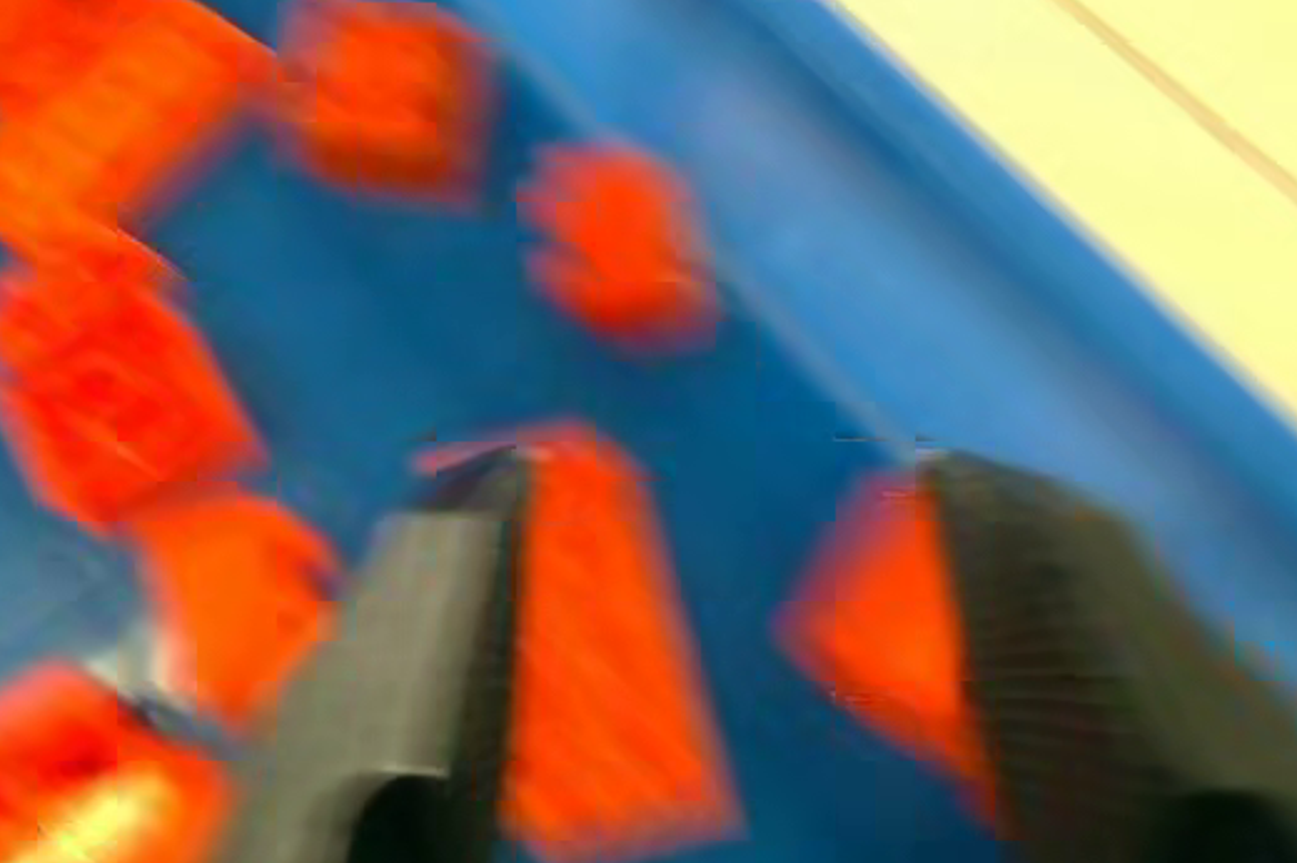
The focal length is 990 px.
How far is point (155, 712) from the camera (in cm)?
15.0
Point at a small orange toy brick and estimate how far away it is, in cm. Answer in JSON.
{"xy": [387, 78], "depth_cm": 19.1}
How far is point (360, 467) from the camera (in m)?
0.167
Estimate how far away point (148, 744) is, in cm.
14.6
